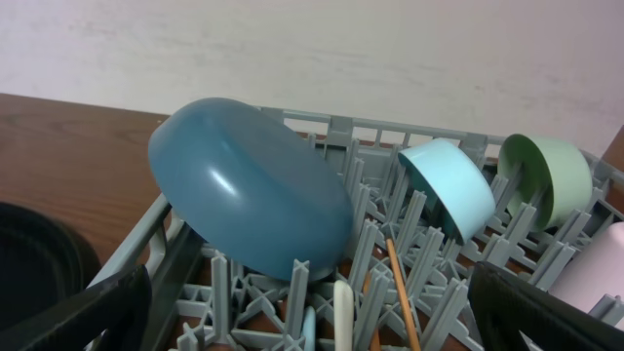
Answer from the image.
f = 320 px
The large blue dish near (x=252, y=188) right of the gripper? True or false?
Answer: False.
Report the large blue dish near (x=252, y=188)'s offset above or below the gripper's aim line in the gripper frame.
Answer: Move 2.5 cm down.
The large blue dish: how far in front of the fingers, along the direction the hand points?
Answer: The large blue dish is 11.6 cm ahead.
